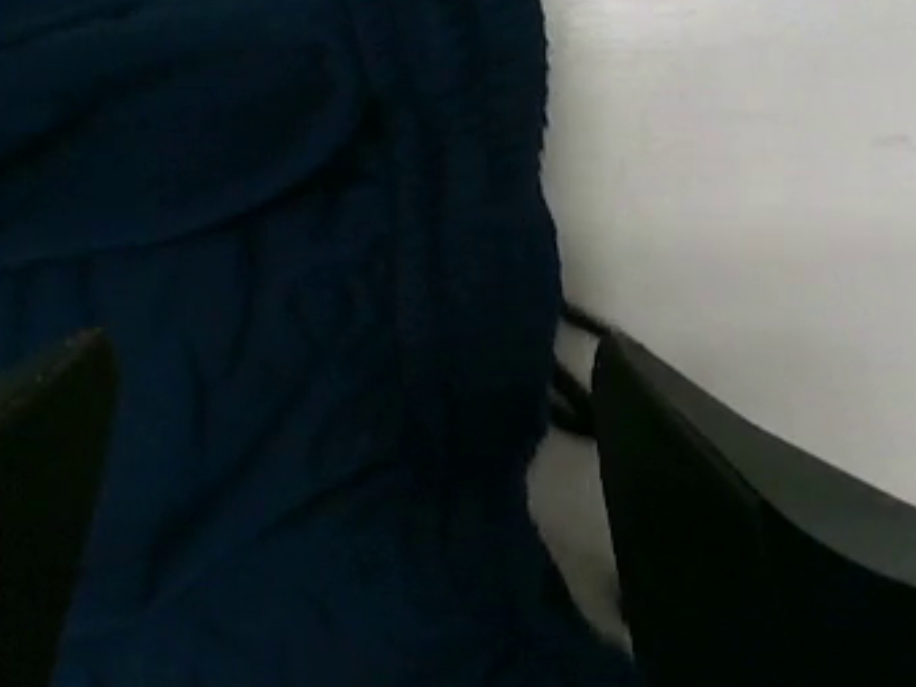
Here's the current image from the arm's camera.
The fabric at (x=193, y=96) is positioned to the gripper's left.
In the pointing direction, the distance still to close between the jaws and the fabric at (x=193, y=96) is 0.120 m.
